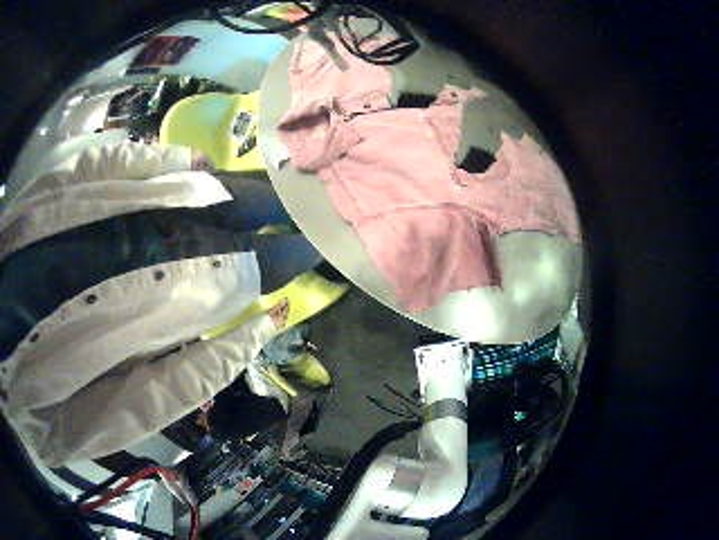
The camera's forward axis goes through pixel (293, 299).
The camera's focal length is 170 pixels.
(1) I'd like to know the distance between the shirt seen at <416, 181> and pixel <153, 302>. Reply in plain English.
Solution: 0.396 m
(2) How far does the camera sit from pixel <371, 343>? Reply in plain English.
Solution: 1.178 m from the camera.
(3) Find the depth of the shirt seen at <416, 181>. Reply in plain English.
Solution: Approximately 0.174 m.
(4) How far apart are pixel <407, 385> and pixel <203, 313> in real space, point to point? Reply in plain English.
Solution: Approximately 1.501 m.
